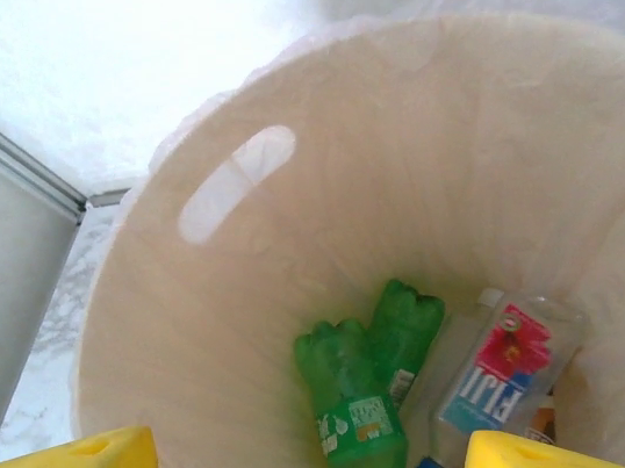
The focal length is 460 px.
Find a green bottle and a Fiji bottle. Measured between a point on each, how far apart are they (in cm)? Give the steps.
Green bottle: at (364, 440), depth: about 30.7 cm
Fiji bottle: at (532, 336), depth: about 31.2 cm
Difference in the image plane: about 13.6 cm
Depth difference = 31.2 - 30.7 = 0.5 cm
Total distance = sqrt(difference in the image plane^2 + depth difference^2) = sqrt(13.6^2 + 0.5^2) = 13.6 cm
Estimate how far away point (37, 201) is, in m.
0.779
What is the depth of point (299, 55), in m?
0.231
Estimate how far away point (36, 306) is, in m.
0.760
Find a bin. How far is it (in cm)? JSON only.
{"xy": [457, 156], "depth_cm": 27.4}
